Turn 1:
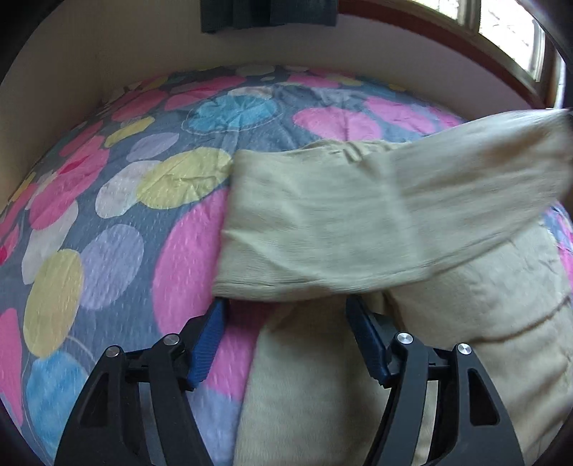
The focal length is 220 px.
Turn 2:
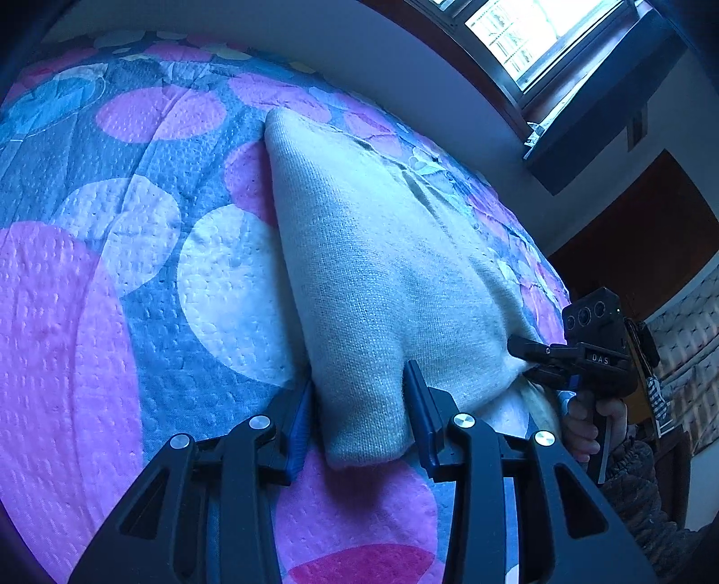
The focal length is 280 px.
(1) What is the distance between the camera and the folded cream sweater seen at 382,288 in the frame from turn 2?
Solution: 4.6 inches
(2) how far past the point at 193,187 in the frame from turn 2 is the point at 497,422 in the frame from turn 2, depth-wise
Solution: 1.4 inches
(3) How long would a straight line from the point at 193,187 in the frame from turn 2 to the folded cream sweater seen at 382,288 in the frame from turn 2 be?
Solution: 5.1 inches
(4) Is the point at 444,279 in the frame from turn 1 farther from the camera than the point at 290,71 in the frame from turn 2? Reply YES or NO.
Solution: NO
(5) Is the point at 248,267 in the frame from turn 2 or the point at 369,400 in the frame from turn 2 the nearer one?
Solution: The point at 369,400 in the frame from turn 2
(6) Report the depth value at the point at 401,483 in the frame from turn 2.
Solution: 4.1 inches
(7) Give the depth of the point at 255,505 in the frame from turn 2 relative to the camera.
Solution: 1.8 inches
